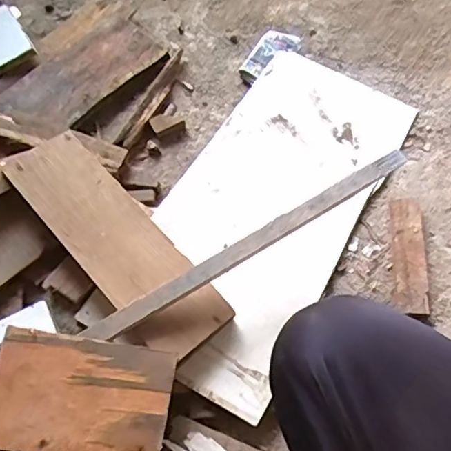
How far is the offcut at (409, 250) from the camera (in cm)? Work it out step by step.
Edges: (406, 198), (412, 313)
Real span ≈ 16.5 cm
Span in the image = √((412 − 406)² + (313 − 198)²) = 115 px
Focal length ≈ 520 px
Depth = focal length × real span ÷ span in the image = 520 × 16.5 ÷ 115 = 74.6 cm
